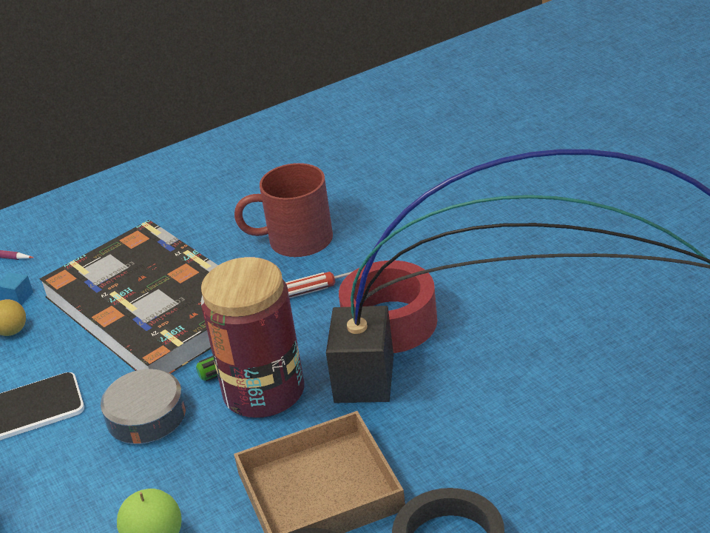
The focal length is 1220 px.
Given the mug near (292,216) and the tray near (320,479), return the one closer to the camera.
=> the tray
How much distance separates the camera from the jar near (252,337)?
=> ~1.21 m
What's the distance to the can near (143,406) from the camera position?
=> ~1.26 m
